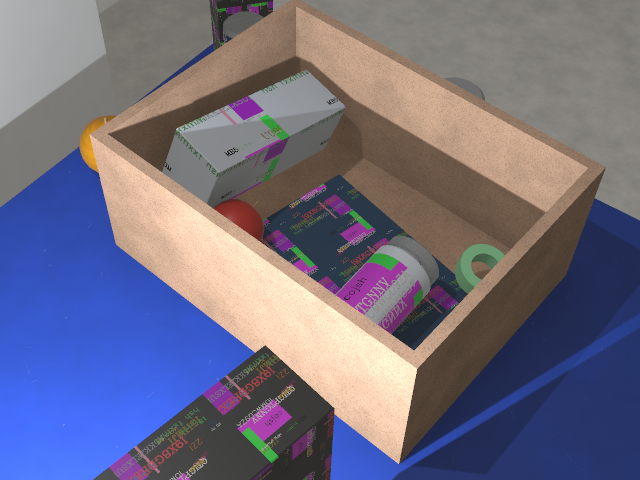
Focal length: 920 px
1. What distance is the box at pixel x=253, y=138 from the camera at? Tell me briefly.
It's 95.8 cm away.
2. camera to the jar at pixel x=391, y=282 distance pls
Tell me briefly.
87.8 cm or so.
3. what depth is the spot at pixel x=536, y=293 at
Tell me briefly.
Approximately 94.0 cm.
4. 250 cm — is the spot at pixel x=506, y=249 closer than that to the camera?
yes
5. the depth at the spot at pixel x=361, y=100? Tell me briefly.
105.2 cm or so.
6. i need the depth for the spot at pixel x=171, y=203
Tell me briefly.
Looks like 86.2 cm.
